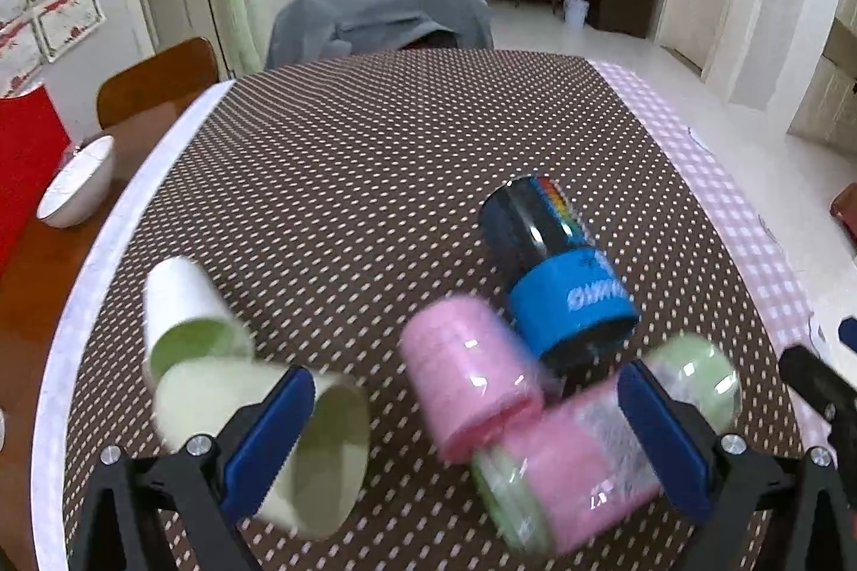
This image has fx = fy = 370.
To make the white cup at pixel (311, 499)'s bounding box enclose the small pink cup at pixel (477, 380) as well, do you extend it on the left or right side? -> Right.
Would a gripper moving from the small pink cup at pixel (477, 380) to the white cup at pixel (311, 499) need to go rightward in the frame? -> No.
